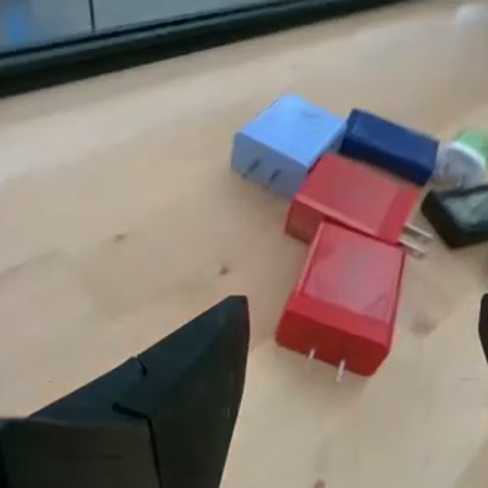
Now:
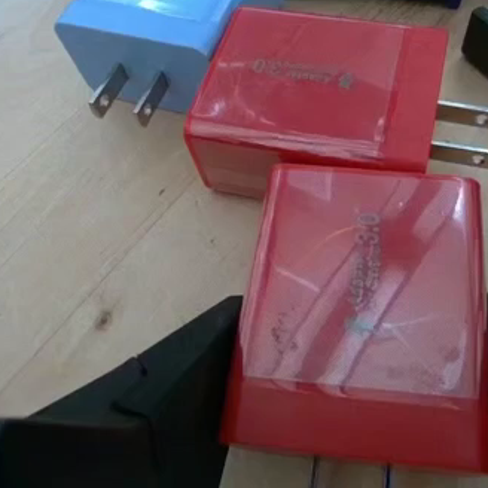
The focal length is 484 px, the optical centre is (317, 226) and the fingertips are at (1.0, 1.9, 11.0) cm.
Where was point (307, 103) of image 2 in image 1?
[349, 203]
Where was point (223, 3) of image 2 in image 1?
[317, 149]
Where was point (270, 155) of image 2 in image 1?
[327, 219]
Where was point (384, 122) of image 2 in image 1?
[381, 222]
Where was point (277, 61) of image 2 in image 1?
[340, 182]
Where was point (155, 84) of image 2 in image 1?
[274, 173]
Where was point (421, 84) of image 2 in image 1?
[400, 212]
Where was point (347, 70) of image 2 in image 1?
[369, 196]
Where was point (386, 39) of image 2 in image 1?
[389, 188]
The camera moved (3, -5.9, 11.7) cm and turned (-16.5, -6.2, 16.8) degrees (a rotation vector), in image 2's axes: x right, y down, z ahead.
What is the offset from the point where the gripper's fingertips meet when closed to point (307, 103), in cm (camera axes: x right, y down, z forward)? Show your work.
Same point in image 1: (349, 203)
Lens distortion: small
Corrected for the turn = (349, 203) rotated by (16.5, 6.2, -16.8) degrees = (375, 41)
Parallax in x = 375 - 307 = 68 px
Pixels from centre = 375 - 317 = 58 px
Depth = (focal length × move right - pixels from centre × move ahead) / parallax = (484 × 3 - 58 × 11.7) / 68 = (1452 - 678.6) / 68 = 773.4 / 68 = 11.4 cm
Right of the camera = (x - centre x) × depth / focal length = (307 - 317) × 11.4 / 484 = -0.2 cm
Down from the camera = (y - centre y) × depth / focal length = (103 - 226) × 11.4 / 484 = -2.9 cm
From the fingertips = (right, down, depth) - fingertips = (-0.2, -2.9, 11.4) - (1.0, 1.9, 11.0) = (-1.2, -4.8, 0.4) cm
Between the fingers? no
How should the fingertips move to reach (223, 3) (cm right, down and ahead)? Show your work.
Same point in image 1: (317, 149)
Lens distortion: small
Corrected for the turn = (317, 149) rotated by (16.5, 6.2, -16.8) degrees = (325, -8)
Parallax in x = 325 - 223 = 102 px
Pixels from centre = 325 - 317 = 8 px
Depth = (focal length × move right - pixels from centre × move ahead) / parallax = (484 × 3 - 8 × 11.7) / 102 = (1452 - 93.6) / 102 = 1358.4 / 102 = 13.3 cm
Right of the camera = (x - centre x) × depth / focal length = (223 - 317) × 13.3 / 484 = -2.6 cm
Down from the camera = (y - centre y) × depth / focal length = (3 - 226) × 13.3 / 484 = -6.1 cm
From the fingertips = (right, down, depth) - fingertips = (-2.6, -6.1, 13.3) - (1.0, 1.9, 11.0) = (-3.6, -8.0, 2.3) cm
Between the fingers? no
